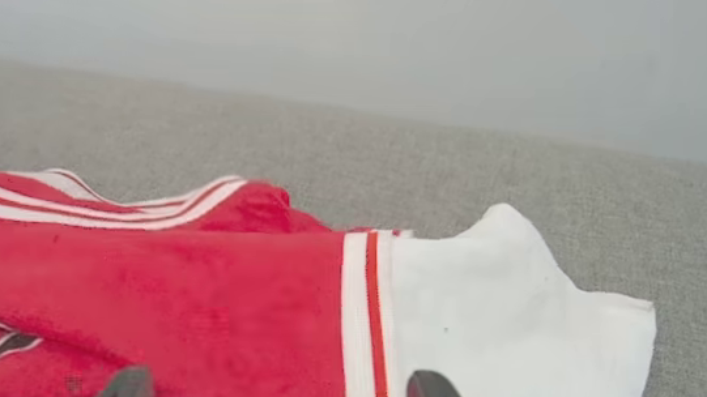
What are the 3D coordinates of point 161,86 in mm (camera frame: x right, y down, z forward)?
(-118, -68, 394)

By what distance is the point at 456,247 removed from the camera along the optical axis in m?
0.230

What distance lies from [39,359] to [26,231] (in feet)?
0.203

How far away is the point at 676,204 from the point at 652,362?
0.102 meters

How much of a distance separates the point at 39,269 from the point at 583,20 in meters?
0.436

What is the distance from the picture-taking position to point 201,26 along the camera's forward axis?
1.908 ft

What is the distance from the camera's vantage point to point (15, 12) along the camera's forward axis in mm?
615

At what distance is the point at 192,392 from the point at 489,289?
4.21 inches

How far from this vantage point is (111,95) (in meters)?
0.383

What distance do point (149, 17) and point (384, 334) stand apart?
47.7cm

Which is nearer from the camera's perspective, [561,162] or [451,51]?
[561,162]

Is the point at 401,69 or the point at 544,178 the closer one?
the point at 544,178

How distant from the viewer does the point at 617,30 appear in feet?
1.683

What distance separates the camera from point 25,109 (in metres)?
0.367

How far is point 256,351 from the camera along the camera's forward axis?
7.59 inches

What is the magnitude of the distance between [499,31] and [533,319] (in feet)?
1.137

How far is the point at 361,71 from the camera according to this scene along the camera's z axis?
0.575m

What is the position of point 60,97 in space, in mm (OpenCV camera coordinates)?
(-175, -61, 378)

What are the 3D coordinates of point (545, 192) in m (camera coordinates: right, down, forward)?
(0.091, -0.001, 0.328)

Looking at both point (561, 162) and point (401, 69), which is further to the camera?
point (401, 69)

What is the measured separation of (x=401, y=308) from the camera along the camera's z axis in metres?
0.212
